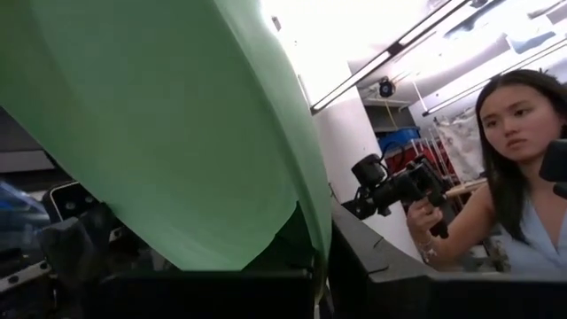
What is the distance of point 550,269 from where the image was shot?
564mm

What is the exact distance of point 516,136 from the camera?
1.889 ft

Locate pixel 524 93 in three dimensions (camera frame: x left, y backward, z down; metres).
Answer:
(-0.479, -0.569, -0.139)

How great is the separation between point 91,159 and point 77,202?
198mm

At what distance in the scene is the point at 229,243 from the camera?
0.504 feet

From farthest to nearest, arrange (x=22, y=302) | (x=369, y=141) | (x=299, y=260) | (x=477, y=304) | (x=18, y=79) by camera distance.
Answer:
(x=369, y=141), (x=22, y=302), (x=18, y=79), (x=299, y=260), (x=477, y=304)

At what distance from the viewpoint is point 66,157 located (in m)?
0.17

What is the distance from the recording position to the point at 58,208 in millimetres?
313

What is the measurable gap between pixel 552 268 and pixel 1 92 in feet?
2.72

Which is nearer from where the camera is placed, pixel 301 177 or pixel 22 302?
pixel 301 177

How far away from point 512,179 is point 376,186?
1.203 ft

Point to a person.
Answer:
[509,168]

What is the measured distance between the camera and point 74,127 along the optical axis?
0.16m

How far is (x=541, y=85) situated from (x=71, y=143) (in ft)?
2.50

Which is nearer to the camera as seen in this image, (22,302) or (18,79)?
(18,79)

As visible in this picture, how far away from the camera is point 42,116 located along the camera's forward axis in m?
0.16

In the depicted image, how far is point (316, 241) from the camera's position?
6.8 cm

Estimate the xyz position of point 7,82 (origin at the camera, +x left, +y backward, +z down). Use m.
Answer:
(0.143, -0.146, -0.041)
